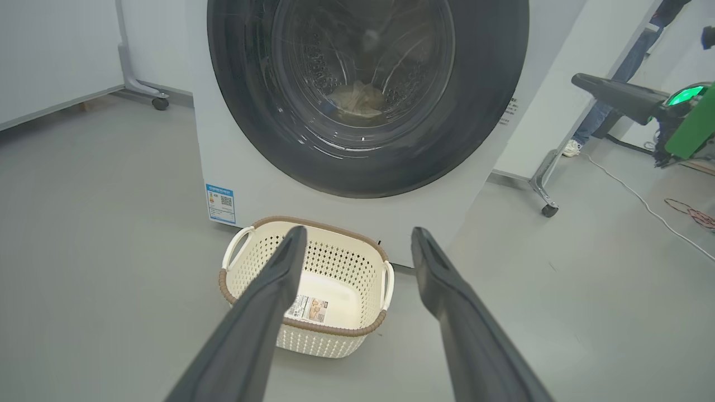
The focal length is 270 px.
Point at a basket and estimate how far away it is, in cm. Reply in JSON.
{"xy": [336, 313], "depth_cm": 58.7}
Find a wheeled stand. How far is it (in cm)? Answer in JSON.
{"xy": [160, 102], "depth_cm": 120.3}
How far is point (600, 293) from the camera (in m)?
0.837
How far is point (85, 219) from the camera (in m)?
0.646
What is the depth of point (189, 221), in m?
0.715
